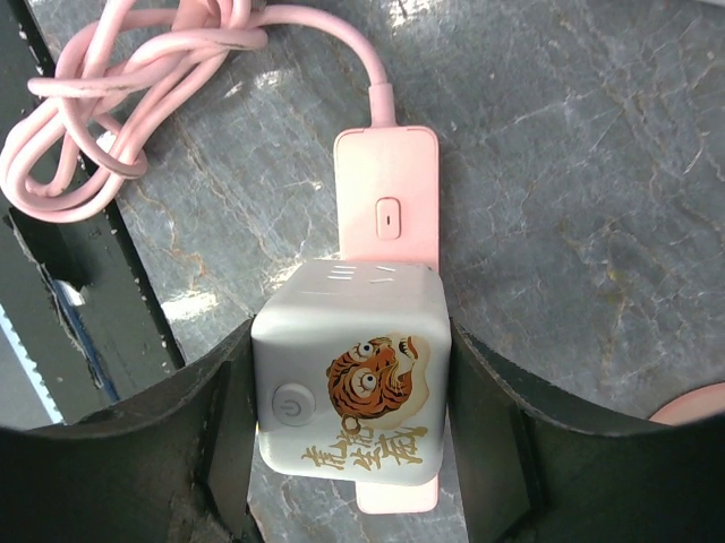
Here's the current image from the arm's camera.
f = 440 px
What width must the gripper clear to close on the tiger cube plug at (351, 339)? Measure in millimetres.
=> Approximately 54mm
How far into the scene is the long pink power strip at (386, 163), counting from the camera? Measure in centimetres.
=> Approximately 18.8cm
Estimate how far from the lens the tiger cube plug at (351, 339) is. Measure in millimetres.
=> Approximately 121mm
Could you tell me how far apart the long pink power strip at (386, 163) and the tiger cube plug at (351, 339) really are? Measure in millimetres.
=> Approximately 94mm
